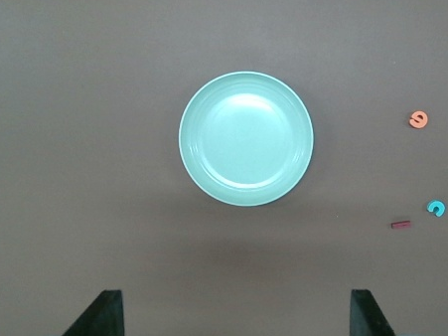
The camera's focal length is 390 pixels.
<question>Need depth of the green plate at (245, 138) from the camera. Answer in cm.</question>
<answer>About 58.1 cm.</answer>
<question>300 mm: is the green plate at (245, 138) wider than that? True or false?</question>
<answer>False.</answer>
